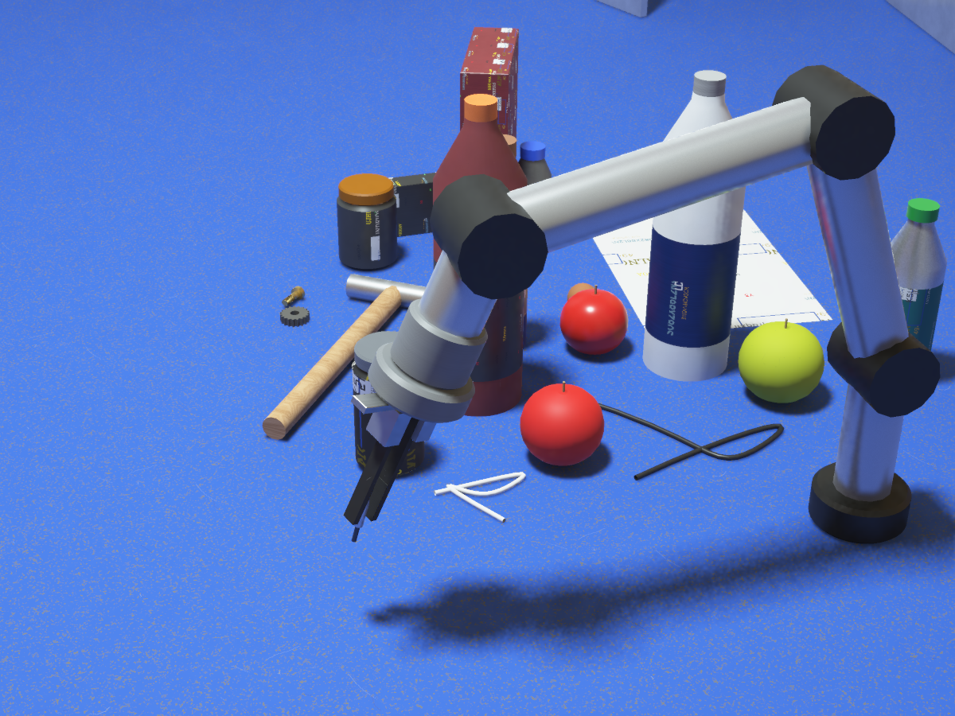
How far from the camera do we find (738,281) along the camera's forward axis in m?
1.73

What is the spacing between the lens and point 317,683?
3.729 feet

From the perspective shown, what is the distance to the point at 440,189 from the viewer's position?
136.8 centimetres

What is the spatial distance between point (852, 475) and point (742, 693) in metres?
0.25

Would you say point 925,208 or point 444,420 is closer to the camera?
point 444,420

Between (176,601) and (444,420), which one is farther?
(176,601)

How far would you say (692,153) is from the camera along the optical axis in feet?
3.50

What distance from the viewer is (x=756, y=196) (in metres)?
1.94

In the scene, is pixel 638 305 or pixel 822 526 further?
pixel 638 305

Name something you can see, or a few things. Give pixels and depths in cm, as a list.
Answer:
- hammer (342,348): 153.3 cm

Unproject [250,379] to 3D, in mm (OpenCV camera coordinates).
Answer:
(-232, 22, 1525)

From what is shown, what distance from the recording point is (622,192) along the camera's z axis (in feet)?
3.45

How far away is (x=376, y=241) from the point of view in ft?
5.63

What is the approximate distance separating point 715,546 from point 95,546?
0.53 meters

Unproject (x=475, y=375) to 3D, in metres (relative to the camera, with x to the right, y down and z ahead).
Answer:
(-0.002, 0.017, 1.445)

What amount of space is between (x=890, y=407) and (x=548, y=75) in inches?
48.33

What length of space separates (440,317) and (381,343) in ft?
0.95

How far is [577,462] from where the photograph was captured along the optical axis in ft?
4.53
